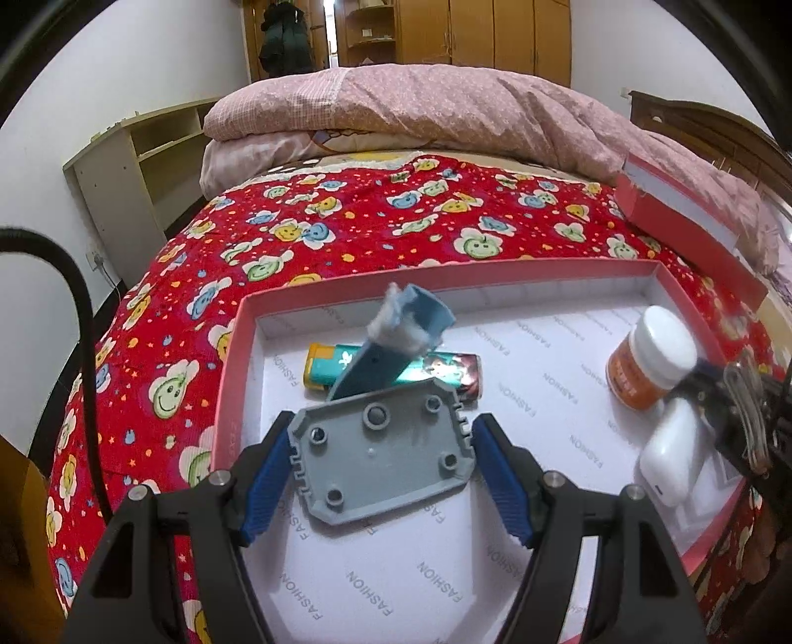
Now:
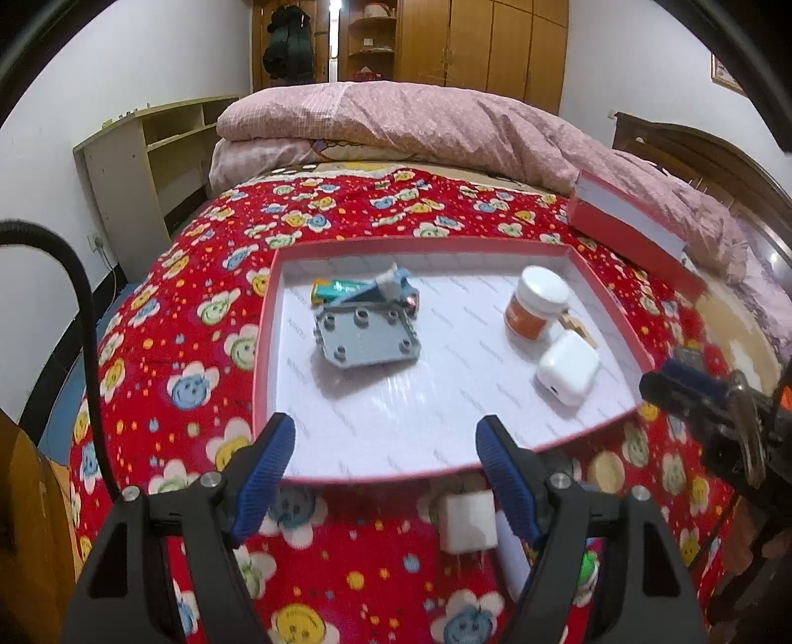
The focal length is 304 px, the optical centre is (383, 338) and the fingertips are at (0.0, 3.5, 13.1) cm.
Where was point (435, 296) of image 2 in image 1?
[502, 358]
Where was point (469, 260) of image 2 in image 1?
[540, 292]
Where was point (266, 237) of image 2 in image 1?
[245, 263]
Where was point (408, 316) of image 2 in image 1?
[463, 405]
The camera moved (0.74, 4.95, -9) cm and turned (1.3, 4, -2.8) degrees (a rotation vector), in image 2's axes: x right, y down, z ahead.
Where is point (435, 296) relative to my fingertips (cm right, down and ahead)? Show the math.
Same point in image 1: (502, 358)
Lens distortion: small
Without the rotation = (502, 358) rotated by (-1.3, -4, 2.8) degrees = (477, 370)
Parallax in y = 370 - 296 = 74 px
Pixels from centre = 370 - 338 = 32 px
Depth = (focal length * move down - pixels from centre * move ahead) / parallax = (304 * 4.95 - 32 * (-9)) / 74 = (1504.8 - (-288)) / 74 = 1792.8 / 74 = 24.2 cm
Right of the camera: about 4.3 cm
Down from the camera: about -3.4 cm
From the fingertips = (right, down, depth) - fingertips = (4.3, -3.4, 24.2) - (0.0, 3.5, 13.1) = (4.3, -6.9, 11.1) cm
Would the fingertips close on that exact spot? no
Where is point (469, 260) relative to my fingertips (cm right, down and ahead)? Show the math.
Same point in image 1: (540, 292)
Lens distortion: too large to triangulate
Depth by eye: about 25.5 cm
Right of the camera: about 7.6 cm
Down from the camera: about -6.9 cm
From the fingertips = (right, down, depth) - fingertips = (7.6, -6.9, 25.5) - (0.0, 3.5, 13.1) = (7.6, -10.4, 12.4) cm
Would the fingertips close on that exact spot? no
